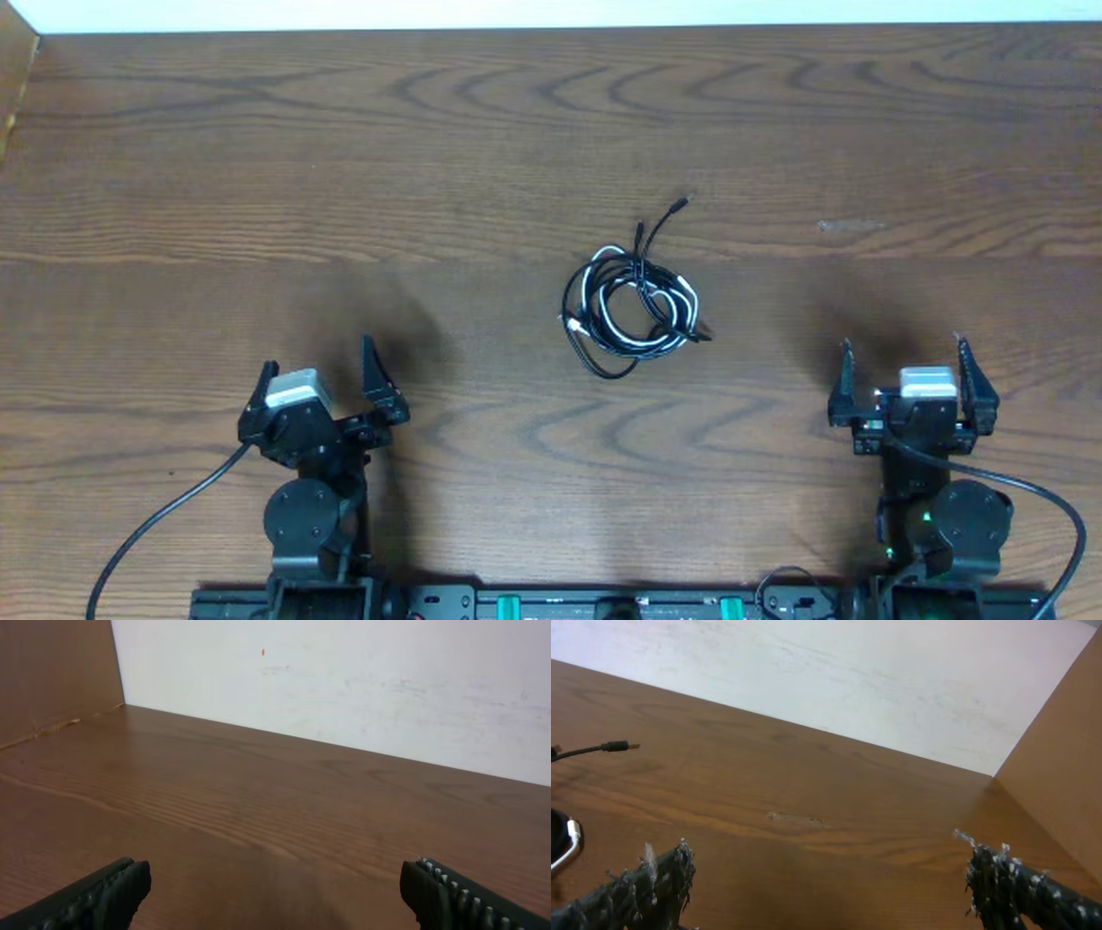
Which is further into the scene, the pale white wall at x=361, y=680 or pixel x=501, y=865?
the pale white wall at x=361, y=680
Give the depth of pixel x=314, y=836 relative to the camera.
around 0.365 m
Depth to pixel x=116, y=687, please.
around 0.670 m
Judge whether pixel x=482, y=787 lies more than 0.34 m away from the camera. Yes or no?
yes
Where along the depth axis is pixel x=29, y=660, counting from the camera?
around 0.487 m
what is distance of pixel x=453, y=781 to the camera
around 0.529 m
